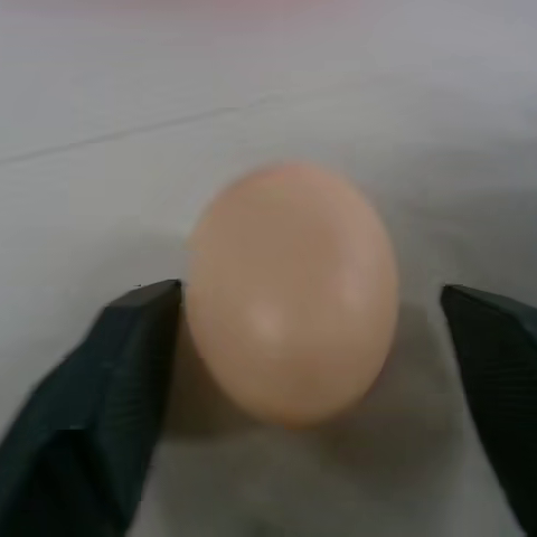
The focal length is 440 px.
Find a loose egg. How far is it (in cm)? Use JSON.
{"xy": [293, 291], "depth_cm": 7.1}
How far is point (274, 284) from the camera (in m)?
0.07
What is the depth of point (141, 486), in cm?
6.8
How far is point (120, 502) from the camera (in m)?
0.07
